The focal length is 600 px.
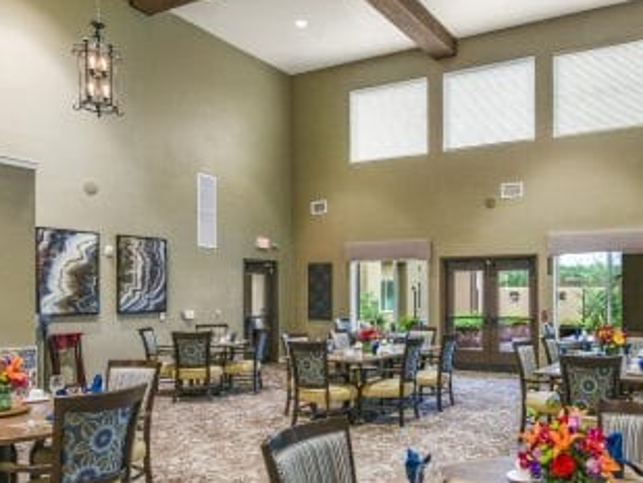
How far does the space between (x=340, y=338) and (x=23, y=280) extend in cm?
385

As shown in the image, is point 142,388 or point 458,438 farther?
point 458,438

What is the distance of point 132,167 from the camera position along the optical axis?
10019mm

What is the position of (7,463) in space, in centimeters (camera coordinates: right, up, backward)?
(-169, -125, -359)

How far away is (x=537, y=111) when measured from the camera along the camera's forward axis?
10153mm

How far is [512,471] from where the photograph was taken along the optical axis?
7.02 ft

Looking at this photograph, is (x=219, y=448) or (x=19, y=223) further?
(x=19, y=223)

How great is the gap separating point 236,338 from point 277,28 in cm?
552

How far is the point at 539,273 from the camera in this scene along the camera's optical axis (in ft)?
32.5

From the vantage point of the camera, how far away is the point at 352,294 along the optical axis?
39.6 feet

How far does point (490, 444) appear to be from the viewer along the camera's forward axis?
217 inches

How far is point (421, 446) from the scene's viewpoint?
5.57 meters

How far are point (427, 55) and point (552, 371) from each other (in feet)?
24.9

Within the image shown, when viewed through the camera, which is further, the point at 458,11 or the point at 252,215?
the point at 252,215

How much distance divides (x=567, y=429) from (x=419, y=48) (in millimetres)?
10864

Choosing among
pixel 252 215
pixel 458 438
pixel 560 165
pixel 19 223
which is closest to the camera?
pixel 458 438

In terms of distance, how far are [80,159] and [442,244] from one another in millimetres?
5947

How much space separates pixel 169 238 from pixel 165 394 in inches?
103

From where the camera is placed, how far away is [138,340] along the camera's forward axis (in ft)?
32.2

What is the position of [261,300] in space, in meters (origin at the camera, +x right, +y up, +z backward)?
(-1.08, -1.22, -12.20)

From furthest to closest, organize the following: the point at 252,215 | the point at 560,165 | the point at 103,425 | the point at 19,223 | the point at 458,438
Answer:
the point at 252,215 > the point at 560,165 > the point at 19,223 > the point at 458,438 > the point at 103,425

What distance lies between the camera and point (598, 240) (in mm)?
9173

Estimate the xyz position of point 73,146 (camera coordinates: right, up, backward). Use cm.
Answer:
(-329, 125, -922)
